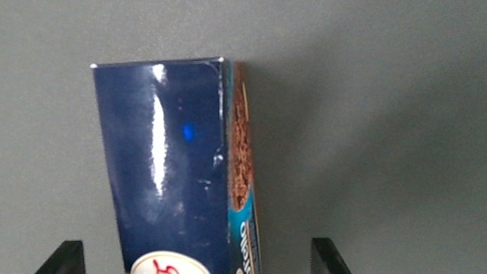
Q: In 3D, how far are the fingertips from the box located at (174, 116) (mm)? Answer in a sentence.
A: The gap is 67 millimeters.
